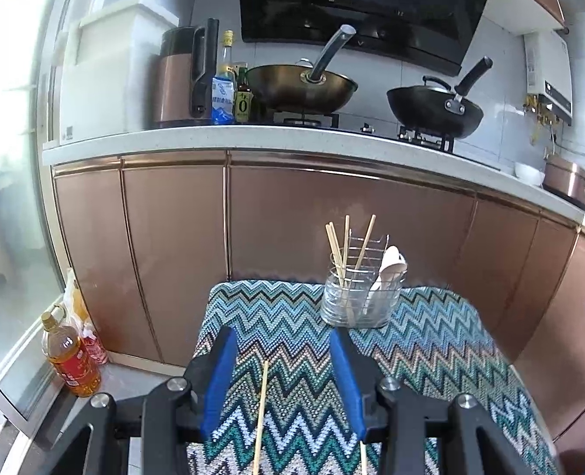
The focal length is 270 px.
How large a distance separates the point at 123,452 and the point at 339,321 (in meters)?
0.45

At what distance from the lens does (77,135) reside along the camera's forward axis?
0.47m

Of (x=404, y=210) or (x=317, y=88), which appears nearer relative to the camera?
(x=404, y=210)

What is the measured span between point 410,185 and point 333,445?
1.635 ft

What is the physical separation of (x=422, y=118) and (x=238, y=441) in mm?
856

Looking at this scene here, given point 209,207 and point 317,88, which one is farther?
point 317,88

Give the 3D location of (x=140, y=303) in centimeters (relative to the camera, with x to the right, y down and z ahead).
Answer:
(-43.5, 18.1, 66.0)

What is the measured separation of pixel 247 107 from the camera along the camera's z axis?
896mm

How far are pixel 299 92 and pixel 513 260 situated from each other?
0.77 meters

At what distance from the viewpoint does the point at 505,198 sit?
1.711 ft

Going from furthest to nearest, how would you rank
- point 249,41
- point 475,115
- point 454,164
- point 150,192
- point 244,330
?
point 249,41
point 475,115
point 150,192
point 454,164
point 244,330

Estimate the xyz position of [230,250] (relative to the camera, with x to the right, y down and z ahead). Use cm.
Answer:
(-13.9, 2.8, 59.1)

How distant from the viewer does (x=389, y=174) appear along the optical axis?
51.7 centimetres

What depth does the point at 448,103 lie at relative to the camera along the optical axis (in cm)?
56.1

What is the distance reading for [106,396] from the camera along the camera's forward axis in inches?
2.31

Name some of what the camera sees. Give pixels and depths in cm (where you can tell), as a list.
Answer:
- oil bottle (70, 358): 55.2 cm
- loose chopstick (260, 419): 29.2 cm
- clear utensil holder (360, 301)
- zigzag cloth (440, 353): 41.5 cm

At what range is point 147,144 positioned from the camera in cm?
48.6

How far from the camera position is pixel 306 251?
1.945 feet
